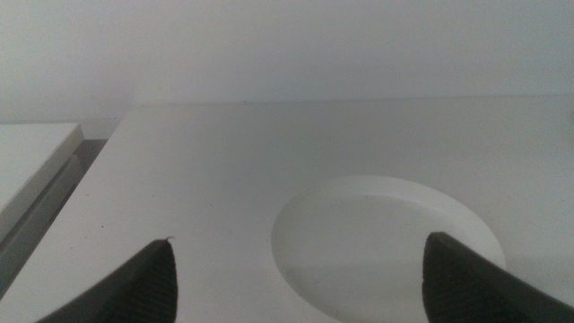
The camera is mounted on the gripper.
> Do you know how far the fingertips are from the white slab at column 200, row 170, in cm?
37.3
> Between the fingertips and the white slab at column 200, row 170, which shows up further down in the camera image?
the fingertips
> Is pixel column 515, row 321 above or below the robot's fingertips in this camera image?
below
